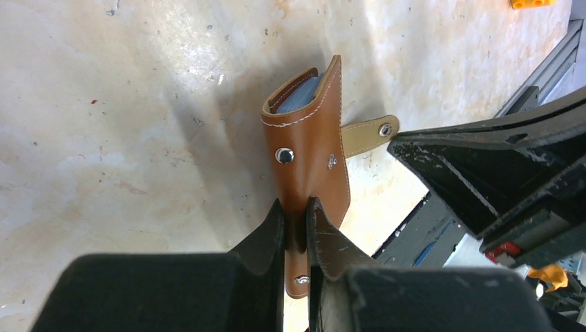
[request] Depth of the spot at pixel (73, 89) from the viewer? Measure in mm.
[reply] around 102 millimeters
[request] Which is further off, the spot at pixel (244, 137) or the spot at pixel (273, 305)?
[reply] the spot at pixel (244, 137)
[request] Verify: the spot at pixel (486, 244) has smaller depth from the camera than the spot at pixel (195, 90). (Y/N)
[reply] N
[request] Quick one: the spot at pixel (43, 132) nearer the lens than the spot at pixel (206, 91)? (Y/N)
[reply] Y
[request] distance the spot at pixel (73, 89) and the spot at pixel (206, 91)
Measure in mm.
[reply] around 48 millimeters
